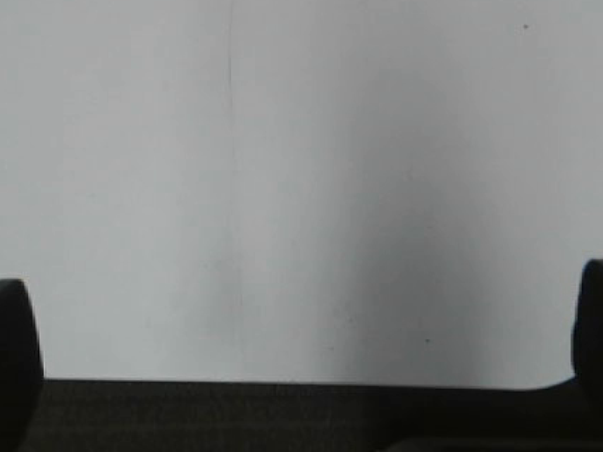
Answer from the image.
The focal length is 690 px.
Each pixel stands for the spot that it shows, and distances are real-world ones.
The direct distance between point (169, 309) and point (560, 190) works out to 7 inches.
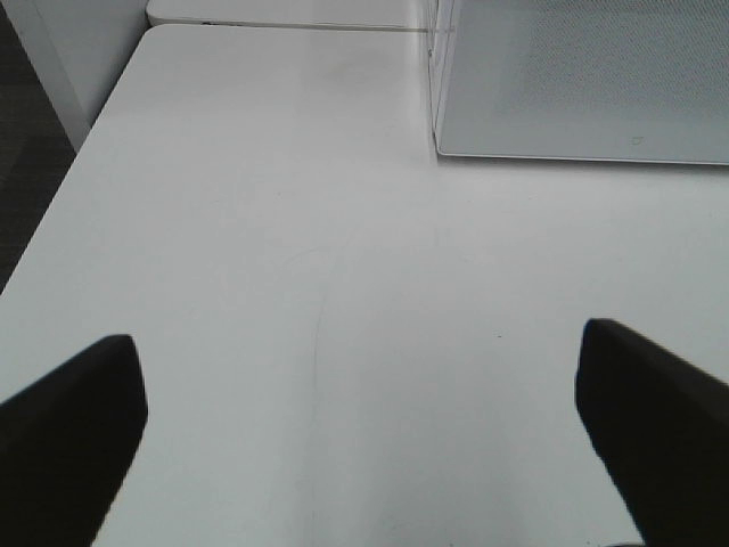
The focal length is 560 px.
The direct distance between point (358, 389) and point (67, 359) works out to 8 inches.
